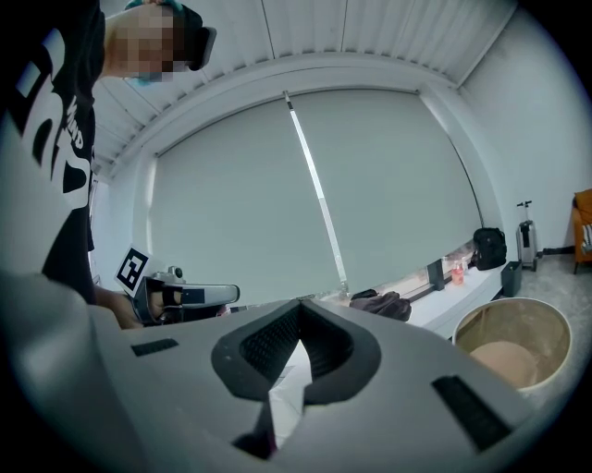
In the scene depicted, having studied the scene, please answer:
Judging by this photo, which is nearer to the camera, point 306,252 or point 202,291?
point 202,291

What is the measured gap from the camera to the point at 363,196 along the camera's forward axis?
99.6 centimetres

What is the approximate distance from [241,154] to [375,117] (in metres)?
1.426

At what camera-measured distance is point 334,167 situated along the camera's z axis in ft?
3.468

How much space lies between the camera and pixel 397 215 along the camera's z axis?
946 millimetres

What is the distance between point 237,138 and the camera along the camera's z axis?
1.194 metres

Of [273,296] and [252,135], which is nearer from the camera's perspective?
[273,296]

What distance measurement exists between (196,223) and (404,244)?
1764 millimetres

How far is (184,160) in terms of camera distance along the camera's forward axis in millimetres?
1213

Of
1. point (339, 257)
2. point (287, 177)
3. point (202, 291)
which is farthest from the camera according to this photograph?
point (287, 177)

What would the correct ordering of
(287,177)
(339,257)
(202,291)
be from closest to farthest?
(202,291), (339,257), (287,177)

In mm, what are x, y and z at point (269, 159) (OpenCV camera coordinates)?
(-270, -654, 1129)

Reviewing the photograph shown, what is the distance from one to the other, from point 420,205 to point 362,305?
93.0cm

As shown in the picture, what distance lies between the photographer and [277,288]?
0.956 m

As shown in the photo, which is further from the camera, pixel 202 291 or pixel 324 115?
pixel 324 115

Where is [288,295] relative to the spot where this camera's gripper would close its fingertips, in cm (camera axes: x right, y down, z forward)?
(-8.0, 38.7, 83.5)

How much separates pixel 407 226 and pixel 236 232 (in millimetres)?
1345

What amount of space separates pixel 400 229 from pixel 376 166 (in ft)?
1.816

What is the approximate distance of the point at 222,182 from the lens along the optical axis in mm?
1145

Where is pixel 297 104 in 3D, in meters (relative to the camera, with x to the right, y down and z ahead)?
(-0.030, -1.290, 1.103)

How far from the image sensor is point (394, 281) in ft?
2.868

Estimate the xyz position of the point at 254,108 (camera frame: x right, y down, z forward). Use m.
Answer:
(-0.501, -1.378, 1.190)

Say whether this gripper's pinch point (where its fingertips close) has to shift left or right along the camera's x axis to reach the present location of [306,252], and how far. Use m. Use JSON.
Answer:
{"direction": "right", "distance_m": 0.052}

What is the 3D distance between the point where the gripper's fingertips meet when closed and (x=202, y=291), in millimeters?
123

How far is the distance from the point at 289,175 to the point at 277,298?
95.3cm

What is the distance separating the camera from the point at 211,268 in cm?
102.9

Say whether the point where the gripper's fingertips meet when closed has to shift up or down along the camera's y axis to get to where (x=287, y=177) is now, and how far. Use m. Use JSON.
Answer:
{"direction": "up", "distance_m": 0.505}
